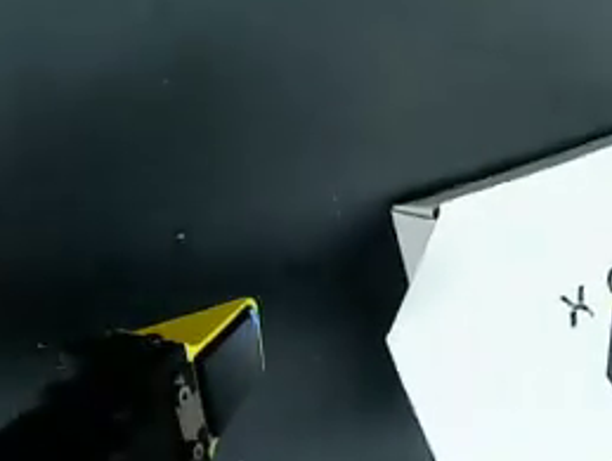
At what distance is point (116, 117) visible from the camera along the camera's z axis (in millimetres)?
194

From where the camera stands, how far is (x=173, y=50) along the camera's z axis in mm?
194

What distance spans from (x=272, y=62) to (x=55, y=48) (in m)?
0.097

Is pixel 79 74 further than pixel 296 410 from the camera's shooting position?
No

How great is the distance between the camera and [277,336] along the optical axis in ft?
0.728

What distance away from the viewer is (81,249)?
7.80 inches

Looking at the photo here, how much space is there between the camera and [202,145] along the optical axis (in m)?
0.203

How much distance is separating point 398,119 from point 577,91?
0.372 ft

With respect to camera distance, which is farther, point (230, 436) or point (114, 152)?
point (230, 436)

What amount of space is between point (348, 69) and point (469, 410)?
152mm

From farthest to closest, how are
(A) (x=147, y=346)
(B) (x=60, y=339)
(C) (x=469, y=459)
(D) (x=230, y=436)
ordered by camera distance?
(D) (x=230, y=436)
(B) (x=60, y=339)
(C) (x=469, y=459)
(A) (x=147, y=346)

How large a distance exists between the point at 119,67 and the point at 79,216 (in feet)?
0.206

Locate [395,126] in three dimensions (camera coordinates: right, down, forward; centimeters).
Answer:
(4.0, -4.7, 21.9)

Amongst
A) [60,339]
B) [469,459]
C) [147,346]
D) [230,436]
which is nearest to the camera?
[147,346]

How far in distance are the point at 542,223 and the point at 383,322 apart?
8.7cm

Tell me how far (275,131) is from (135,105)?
0.061m

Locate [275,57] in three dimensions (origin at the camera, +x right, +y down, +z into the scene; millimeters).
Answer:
(-15, -72, 204)

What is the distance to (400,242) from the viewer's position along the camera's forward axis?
8.86 inches

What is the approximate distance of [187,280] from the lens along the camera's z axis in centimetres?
20.9

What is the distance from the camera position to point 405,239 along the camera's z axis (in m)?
0.220

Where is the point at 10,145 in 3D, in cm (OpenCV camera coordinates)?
(-12.9, -2.8, 18.5)

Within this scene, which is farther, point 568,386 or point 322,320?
point 322,320

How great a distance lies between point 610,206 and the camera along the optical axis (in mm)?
200
